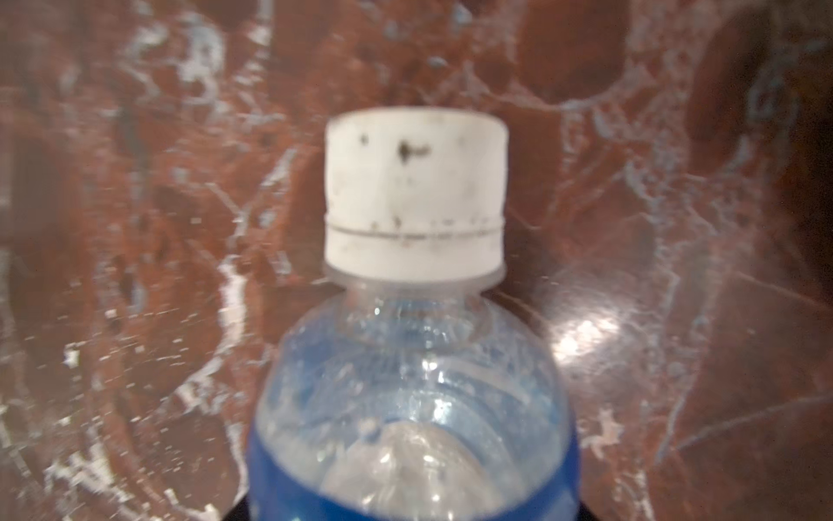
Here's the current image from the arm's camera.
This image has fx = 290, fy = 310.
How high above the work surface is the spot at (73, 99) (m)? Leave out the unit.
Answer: 0.000
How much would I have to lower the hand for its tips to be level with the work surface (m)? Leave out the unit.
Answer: 0.028
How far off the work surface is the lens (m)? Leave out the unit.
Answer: 0.108
